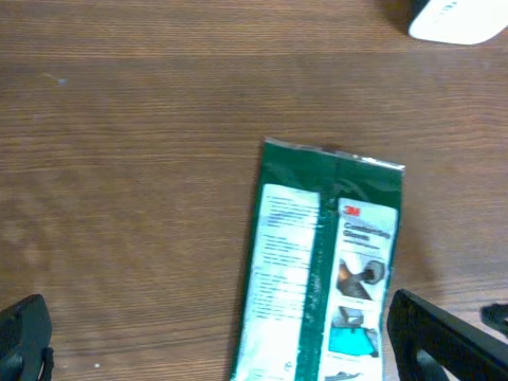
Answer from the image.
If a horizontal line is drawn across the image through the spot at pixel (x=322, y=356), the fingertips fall above it.
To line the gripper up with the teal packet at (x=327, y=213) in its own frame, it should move 3.8 inches right and 3.3 inches down.
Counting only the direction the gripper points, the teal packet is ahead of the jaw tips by 8.0 inches.
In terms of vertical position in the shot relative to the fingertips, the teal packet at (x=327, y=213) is further up.
